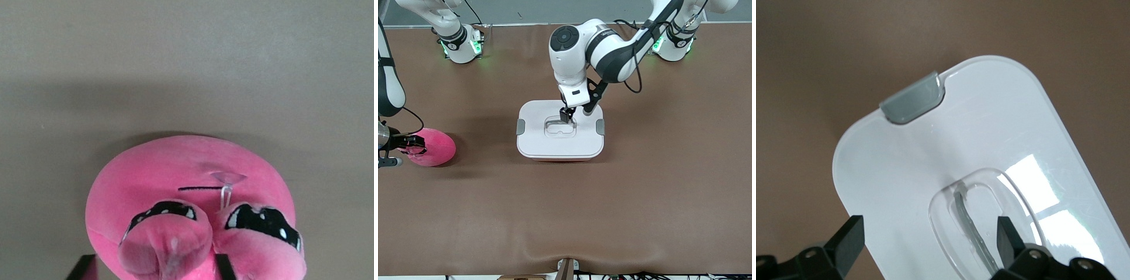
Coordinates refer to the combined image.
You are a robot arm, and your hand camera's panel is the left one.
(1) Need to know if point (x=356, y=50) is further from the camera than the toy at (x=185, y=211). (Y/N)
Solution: Y.
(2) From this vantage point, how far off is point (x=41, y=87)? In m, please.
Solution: ~0.312 m.
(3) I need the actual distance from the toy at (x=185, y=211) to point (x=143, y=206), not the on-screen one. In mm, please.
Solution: ~45 mm.
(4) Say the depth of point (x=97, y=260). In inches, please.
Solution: ~14.0 in.
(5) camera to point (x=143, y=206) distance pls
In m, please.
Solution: ~0.204 m.
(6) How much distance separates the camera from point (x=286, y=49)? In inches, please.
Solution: ~11.9 in.
